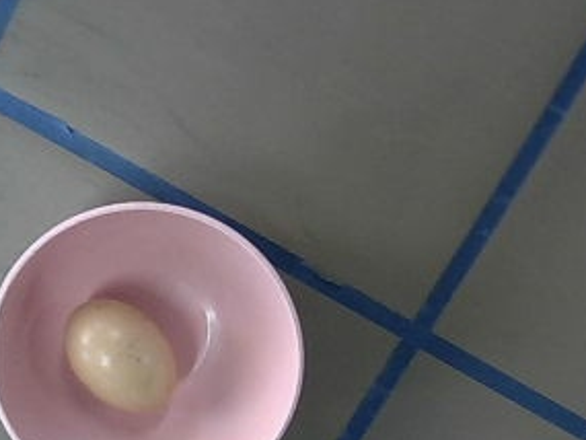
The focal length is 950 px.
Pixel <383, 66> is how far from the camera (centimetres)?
44.6 centimetres
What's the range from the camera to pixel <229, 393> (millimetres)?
436 millimetres
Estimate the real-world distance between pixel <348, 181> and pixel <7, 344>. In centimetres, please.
17.4 centimetres
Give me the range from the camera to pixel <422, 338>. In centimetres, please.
46.4 centimetres
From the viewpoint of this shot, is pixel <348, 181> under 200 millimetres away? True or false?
false
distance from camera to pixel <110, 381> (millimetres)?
416 millimetres
